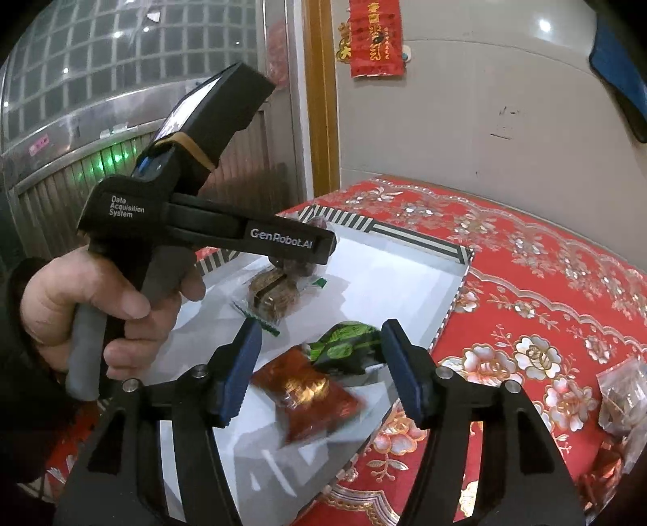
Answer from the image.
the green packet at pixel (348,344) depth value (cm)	14.7
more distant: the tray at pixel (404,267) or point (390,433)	tray at pixel (404,267)
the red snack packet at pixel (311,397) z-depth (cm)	12.5
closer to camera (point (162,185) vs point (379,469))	point (162,185)
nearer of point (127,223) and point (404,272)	point (127,223)
